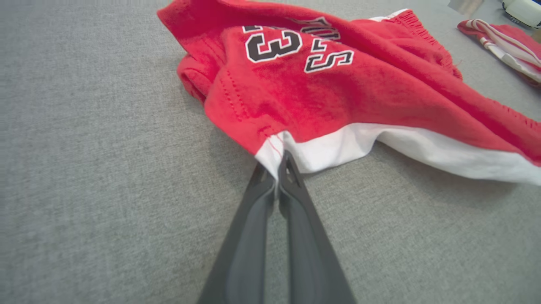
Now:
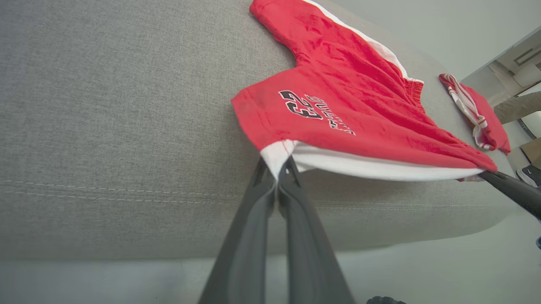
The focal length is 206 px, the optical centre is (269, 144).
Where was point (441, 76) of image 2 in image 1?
[462, 25]
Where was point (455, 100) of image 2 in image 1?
[500, 57]
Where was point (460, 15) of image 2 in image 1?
out of view
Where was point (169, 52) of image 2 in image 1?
out of view
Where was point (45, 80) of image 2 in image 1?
out of view
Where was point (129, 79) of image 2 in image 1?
out of view
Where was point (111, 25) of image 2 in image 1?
out of view
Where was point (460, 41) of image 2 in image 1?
out of view
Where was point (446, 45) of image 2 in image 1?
out of view
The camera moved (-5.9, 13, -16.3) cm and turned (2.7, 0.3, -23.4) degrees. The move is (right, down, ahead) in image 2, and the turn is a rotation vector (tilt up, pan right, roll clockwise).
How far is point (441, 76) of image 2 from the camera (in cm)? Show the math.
Match in image 1: (462, 25)
Lens distortion: too large to triangulate
Depth by eye ≈ 49.4 cm
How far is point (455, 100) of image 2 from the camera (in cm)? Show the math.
Match in image 1: (500, 57)
Lens distortion: too large to triangulate
Depth by eye ≈ 45.7 cm
